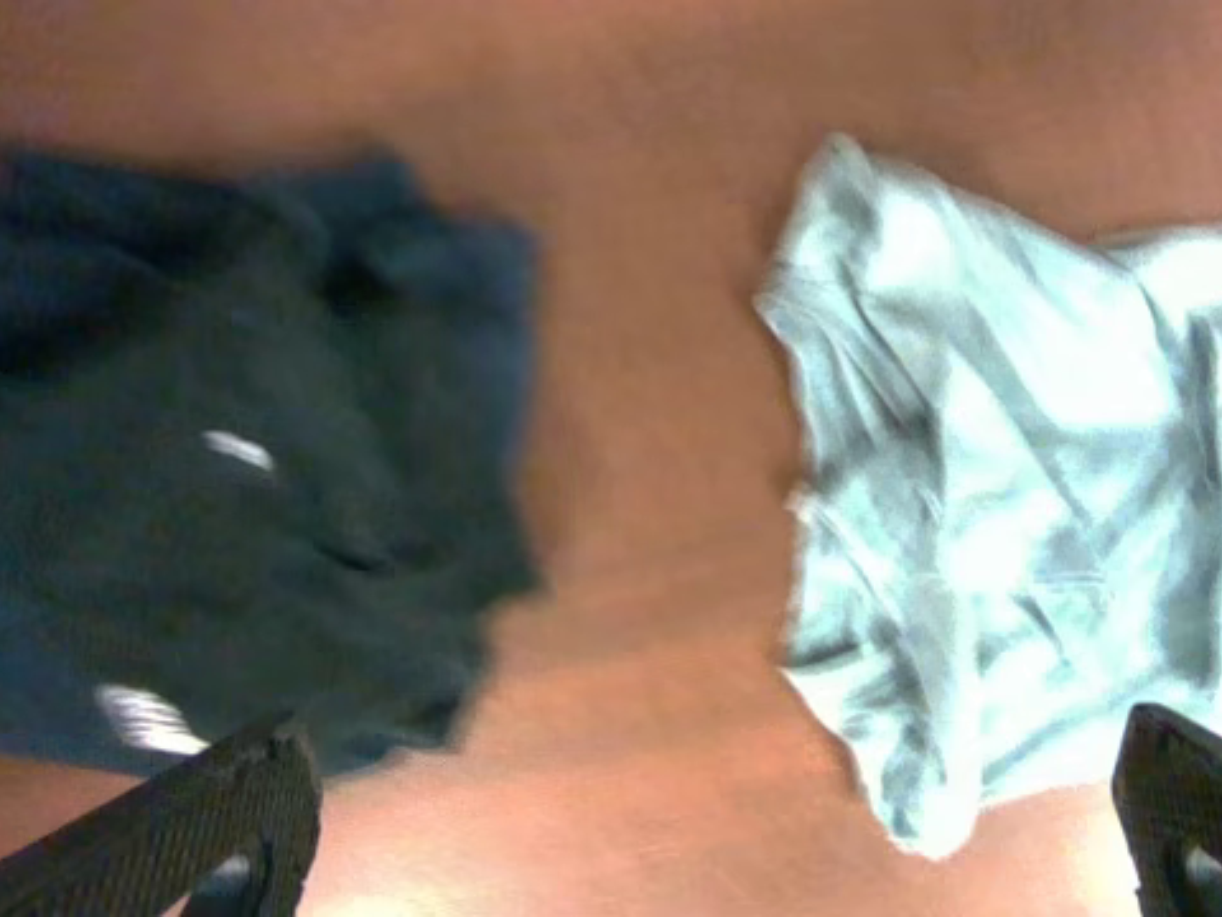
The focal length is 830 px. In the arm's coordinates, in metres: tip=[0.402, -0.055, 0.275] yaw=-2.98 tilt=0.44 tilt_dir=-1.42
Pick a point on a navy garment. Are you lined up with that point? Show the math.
Navy garment: pixel (220, 360)
Where the gripper would land: (715, 519)
Error right in the image ≈ -0.172 m
Error up in the image ≈ 0.062 m
Image right, in the arm's axes = (cos(yaw), sin(yaw)) = (cos(-2.98), sin(-2.98)) = (-0.987, -0.161)
Image up, in the arm's axes = (-sin(yaw), cos(yaw)) = (0.161, -0.987)
Move = error right * image right + error up * image up = -0.172 * (-0.987, -0.161) + 0.062 * (0.161, -0.987) = (0.180, -0.034) m
Goal = tip + move = (0.402, -0.055) + (0.180, -0.034) = (0.582, -0.089) m
Distance to move = sqrt(0.180^2 + (-0.034)^2) = 0.183 m
Lined up (within 0.02 m)? 0.183 >= 0.02, so no
